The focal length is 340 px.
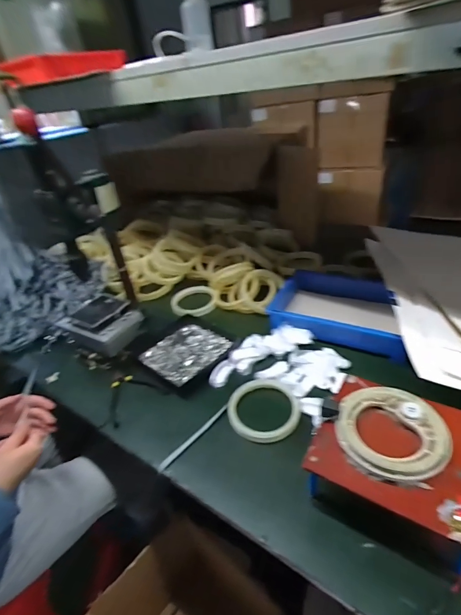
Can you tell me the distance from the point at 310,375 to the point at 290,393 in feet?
0.215

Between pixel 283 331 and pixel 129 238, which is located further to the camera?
pixel 129 238

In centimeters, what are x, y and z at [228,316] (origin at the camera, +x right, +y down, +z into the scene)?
(-0.4, 2.3, 90.1)

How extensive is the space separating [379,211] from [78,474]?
177.2 centimetres

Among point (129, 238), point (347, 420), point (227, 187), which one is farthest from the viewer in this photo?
point (227, 187)

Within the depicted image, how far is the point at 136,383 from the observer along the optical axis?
2.345 ft

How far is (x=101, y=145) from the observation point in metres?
1.426

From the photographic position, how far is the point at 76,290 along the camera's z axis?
0.956 m

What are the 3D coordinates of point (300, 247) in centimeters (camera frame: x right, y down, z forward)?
(22.9, -19.7, 112.4)

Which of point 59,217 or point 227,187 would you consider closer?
point 59,217

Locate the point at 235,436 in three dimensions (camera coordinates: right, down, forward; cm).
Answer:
(0.9, 22.1, 58.7)

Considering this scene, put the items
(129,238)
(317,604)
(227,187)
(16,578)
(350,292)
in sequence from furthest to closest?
(227,187), (129,238), (350,292), (16,578), (317,604)

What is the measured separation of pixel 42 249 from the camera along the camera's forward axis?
3.989 feet

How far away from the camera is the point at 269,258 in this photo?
1.003 metres

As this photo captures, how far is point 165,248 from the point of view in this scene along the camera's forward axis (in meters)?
1.000

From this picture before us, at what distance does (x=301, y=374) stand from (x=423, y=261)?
495 millimetres

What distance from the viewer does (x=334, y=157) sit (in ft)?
5.822

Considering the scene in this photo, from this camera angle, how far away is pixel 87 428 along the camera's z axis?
1001mm

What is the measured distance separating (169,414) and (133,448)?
88 mm

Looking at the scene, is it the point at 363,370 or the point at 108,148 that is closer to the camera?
the point at 363,370

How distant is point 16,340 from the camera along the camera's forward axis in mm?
867

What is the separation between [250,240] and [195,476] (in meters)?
0.823

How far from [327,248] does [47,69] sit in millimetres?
952
